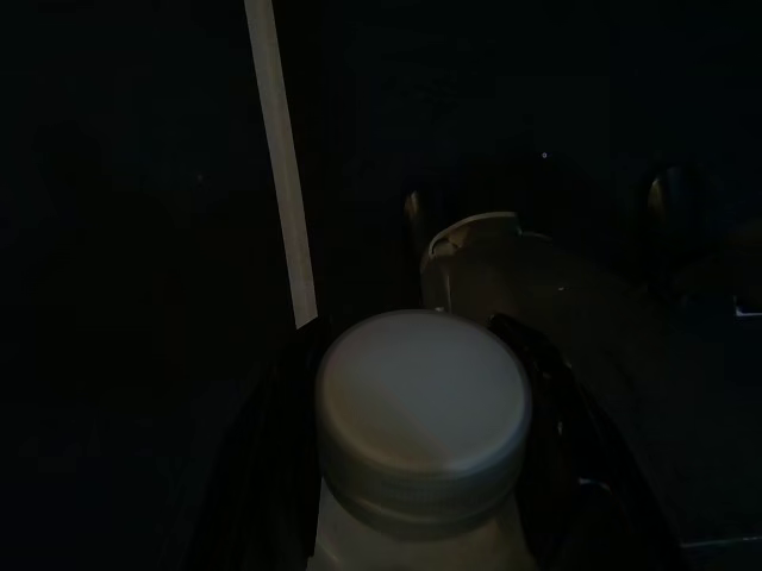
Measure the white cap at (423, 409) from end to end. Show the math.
Physical size: about 3.8 cm
Opposite edges: (423, 311), (423, 531)
Size in the image = 531 - 311 = 220 px
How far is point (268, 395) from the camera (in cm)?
7.7
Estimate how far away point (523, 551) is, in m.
0.077
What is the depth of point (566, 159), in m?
0.572
